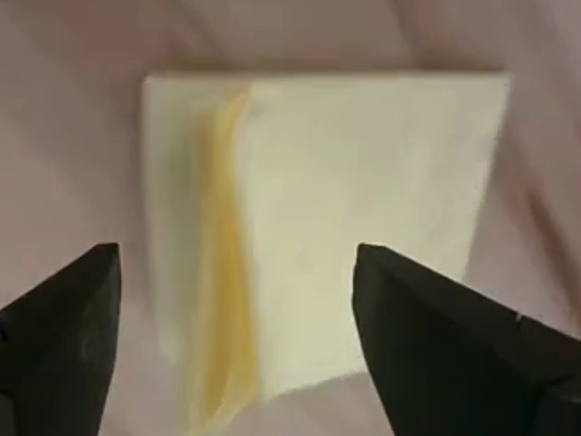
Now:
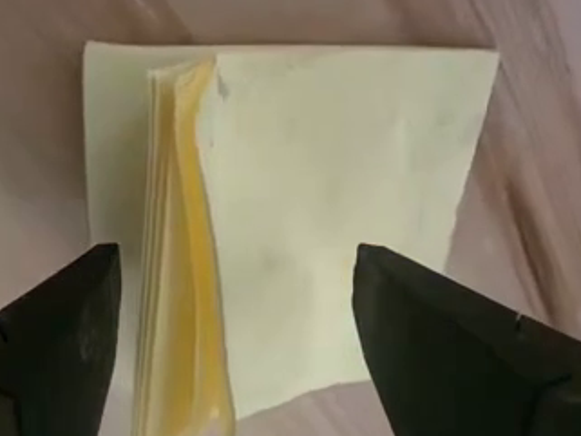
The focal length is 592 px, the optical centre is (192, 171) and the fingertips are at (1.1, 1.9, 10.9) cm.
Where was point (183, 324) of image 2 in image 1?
[225, 308]
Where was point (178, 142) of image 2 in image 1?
[218, 158]
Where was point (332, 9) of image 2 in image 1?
[355, 41]
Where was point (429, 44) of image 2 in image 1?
[445, 68]
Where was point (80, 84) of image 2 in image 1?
[139, 110]
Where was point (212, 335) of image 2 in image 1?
[246, 322]
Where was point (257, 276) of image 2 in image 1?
[289, 271]
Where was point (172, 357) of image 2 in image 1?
[214, 335]
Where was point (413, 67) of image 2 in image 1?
[428, 93]
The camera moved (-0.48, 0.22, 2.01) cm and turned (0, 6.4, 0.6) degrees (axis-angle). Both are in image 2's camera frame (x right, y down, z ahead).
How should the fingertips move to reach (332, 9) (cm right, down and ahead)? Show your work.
Same point in image 1: (355, 41)
Lens distortion: small
With the camera's turn undone = (355, 41) rotated by (0, -6.4, -0.6) degrees = (284, 43)
Shift in x = 284 - 332 = -48 px
Pixels from centre = 284 - 192 = 92 px
Depth = (focal length * move right - pixels from centre * move ahead) / shift = (592 * (-0.48) - 92 * 2.01) / (-48) = (-284.16 - 184.92) / (-48) = -469.08 / (-48) = 9.8 cm
Right of the camera = (x - centre x) * depth / focal length = (332 - 192) * 9.8 / 592 = 2.3 cm
Down from the camera = (y - centre y) * depth / focal length = (9 - 171) * 9.8 / 592 = -2.7 cm
Offset = (right, down, depth) - fingertips = (2.3, -2.7, 9.8) - (1.1, 1.9, 10.9) = (1.2, -4.6, -1.1) cm
Would the fingertips close on that exact spot? no
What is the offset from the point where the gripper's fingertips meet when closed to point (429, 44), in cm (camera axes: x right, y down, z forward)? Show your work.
Same point in image 1: (445, 68)
Lens distortion: small
With the camera's turn undone = (445, 68) rotated by (0, -6.4, -0.6) degrees = (369, 70)
Shift in x = 369 - 429 = -60 px
Pixels from centre = 369 - 192 = 177 px
Depth = (focal length * move right - pixels from centre * move ahead) / shift = (592 * (-0.48) - 177 * 2.01) / (-60) = (-284.16 - 355.77) / (-60) = -639.93 / (-60) = 10.7 cm
Right of the camera = (x - centre x) * depth / focal length = (429 - 192) * 10.7 / 592 = 4.3 cm
Down from the camera = (y - centre y) * depth / focal length = (44 - 171) * 10.7 / 592 = -2.3 cm
Offset = (right, down, depth) - fingertips = (4.3, -2.3, 10.7) - (1.1, 1.9, 10.9) = (3.2, -4.2, -0.2) cm
Would the fingertips close on that exact spot? no
